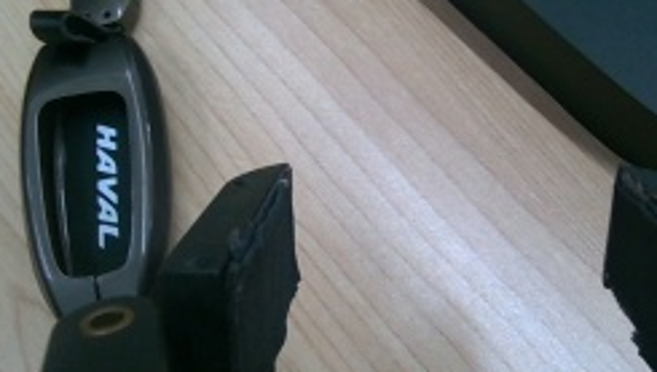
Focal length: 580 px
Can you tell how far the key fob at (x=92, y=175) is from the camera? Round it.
Maybe 0.18 metres.
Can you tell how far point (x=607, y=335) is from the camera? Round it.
Maybe 0.16 metres.
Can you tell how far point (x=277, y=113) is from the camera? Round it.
Maybe 0.19 metres.
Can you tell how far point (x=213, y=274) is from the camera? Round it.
Maybe 0.07 metres.
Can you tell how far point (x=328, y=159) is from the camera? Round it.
Maybe 0.19 metres.
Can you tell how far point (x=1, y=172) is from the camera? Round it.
Maybe 0.19 metres.
